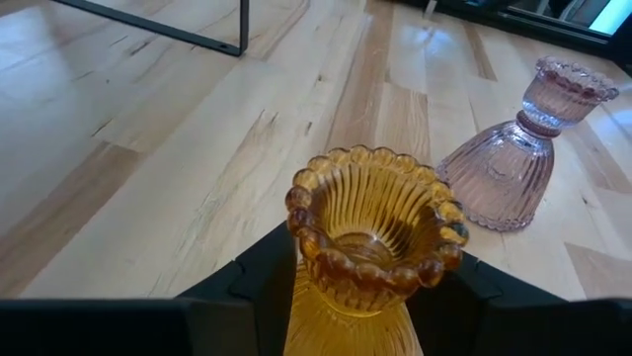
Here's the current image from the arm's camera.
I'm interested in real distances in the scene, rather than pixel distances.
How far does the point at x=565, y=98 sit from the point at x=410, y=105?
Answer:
Around 14.6 cm
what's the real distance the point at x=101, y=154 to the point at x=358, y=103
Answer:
Around 19.9 cm
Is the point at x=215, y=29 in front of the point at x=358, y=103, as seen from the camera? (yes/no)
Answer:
No
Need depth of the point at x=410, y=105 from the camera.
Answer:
Around 30.1 cm
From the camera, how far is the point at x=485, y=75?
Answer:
Around 38.8 cm
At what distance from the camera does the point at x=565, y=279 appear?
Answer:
Around 19.2 cm
